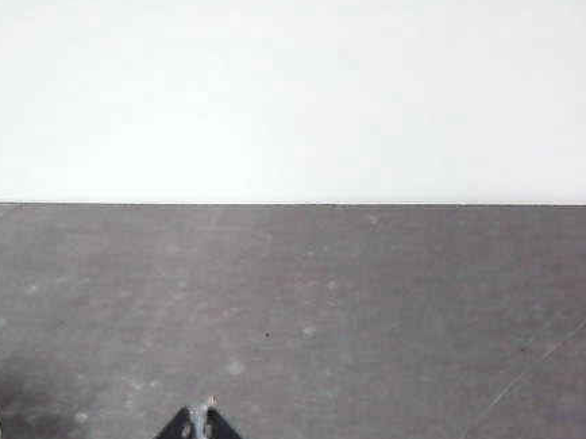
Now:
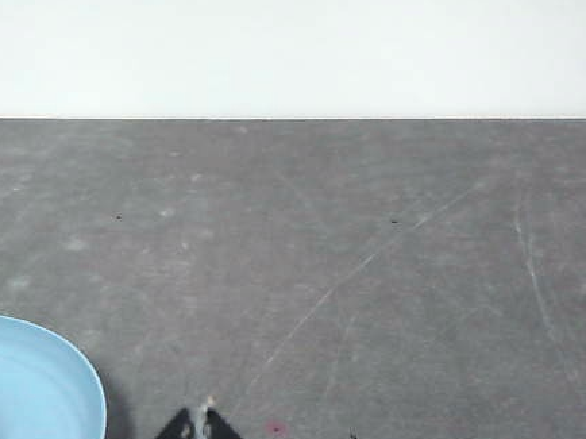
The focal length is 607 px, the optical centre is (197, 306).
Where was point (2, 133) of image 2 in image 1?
[156, 224]
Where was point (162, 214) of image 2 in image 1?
[305, 332]
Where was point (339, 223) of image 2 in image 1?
[469, 350]
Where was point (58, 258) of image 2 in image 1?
[223, 383]
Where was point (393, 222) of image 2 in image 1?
[522, 350]
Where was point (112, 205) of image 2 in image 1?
[261, 320]
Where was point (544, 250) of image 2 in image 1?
out of view
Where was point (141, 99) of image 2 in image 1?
[276, 186]
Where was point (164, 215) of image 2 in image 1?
[307, 333]
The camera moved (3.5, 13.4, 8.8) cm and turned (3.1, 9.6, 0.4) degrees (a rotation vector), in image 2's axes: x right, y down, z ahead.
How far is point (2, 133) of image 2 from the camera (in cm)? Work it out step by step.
Same point in image 1: (156, 224)
Lens distortion: small
With the camera's turn undone = (156, 224) rotated by (-3.1, -9.6, -0.4) degrees = (52, 256)
Disparity in y = 256 - 133 = 123 px
Pixels from centre = 256 - 306 = -50 px
Depth = (focal length × move down - pixels from centre × move ahead) / disparity = (607 × 13.4 - (-50) × 8.8) / 123 = (8133.8 - (-440)) / 123 = 8573.8 / 123 = 69.7 cm
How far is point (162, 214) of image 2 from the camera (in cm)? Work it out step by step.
Same point in image 1: (305, 332)
Lens distortion: small
With the camera's turn undone = (305, 332) rotated by (-3.1, -9.6, -0.4) degrees = (203, 364)
Disparity in y = 364 - 214 = 150 px
Pixels from centre = 364 - 306 = 58 px
Depth = (focal length × move down - pixels from centre × move ahead) / disparity = (607 × 13.4 - 58 × 8.8) / 150 = (8133.8 - 510.4) / 150 = 7623.4 / 150 = 50.8 cm
